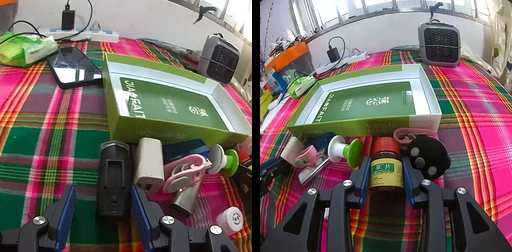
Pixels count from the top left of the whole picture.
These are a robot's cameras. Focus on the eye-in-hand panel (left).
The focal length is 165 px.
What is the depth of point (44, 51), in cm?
25.2
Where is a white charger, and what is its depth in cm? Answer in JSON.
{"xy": [149, 163], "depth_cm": 12.2}
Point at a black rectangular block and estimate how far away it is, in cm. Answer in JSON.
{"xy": [113, 178], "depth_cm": 12.4}
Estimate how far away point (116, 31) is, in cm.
49.1
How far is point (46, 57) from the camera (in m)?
0.273
